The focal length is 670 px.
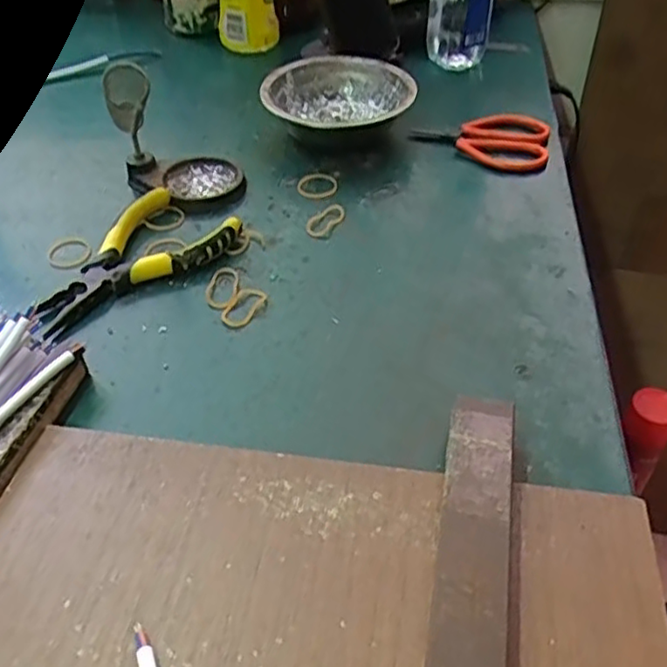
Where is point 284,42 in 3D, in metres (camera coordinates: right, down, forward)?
(-0.053, -0.310, 0.709)

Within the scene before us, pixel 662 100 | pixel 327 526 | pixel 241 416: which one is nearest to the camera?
pixel 327 526

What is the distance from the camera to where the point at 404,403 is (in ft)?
1.20

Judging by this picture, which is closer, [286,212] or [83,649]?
[83,649]

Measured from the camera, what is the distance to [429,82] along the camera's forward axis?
0.61 meters

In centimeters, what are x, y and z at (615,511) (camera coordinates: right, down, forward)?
(12.9, 8.2, 30.6)

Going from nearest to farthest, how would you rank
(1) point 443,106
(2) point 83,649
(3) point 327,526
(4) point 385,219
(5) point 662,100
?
1. (2) point 83,649
2. (3) point 327,526
3. (4) point 385,219
4. (1) point 443,106
5. (5) point 662,100

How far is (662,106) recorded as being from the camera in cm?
67.6

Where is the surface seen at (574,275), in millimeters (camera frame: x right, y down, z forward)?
(154, -37, 426)

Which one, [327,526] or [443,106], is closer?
[327,526]

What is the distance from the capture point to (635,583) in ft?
0.93

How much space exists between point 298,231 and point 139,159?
0.14 m

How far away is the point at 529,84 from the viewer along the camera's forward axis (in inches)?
24.30

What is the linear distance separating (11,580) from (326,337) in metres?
0.20

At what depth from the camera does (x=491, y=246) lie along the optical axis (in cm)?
45.6

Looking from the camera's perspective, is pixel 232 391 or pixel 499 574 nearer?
pixel 499 574

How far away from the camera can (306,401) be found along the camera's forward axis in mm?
367

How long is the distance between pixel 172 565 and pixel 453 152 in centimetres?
38.5

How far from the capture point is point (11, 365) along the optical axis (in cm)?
35.6

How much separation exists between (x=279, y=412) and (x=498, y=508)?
0.13 meters

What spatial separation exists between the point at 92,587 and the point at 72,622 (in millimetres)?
16

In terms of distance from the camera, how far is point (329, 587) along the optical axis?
0.28 meters

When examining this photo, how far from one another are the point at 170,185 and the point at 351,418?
261 mm
